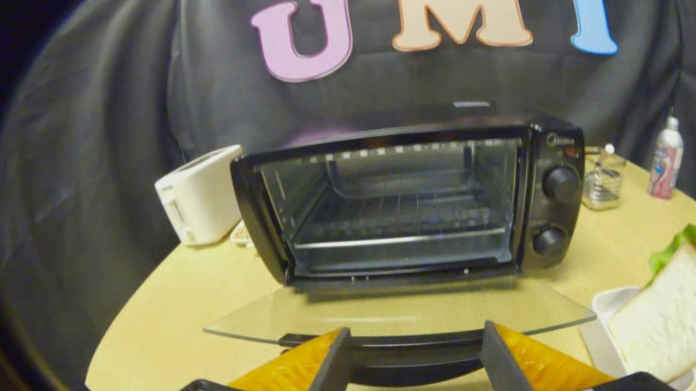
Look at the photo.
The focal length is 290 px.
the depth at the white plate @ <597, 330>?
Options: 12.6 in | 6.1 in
6.1 in
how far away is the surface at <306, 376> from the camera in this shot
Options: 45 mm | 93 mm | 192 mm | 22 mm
93 mm
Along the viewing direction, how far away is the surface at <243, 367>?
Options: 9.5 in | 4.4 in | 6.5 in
9.5 in
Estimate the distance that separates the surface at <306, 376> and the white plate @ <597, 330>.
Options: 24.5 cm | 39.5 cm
24.5 cm
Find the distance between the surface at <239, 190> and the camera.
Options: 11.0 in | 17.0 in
11.0 in
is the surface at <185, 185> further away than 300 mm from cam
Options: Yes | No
Yes
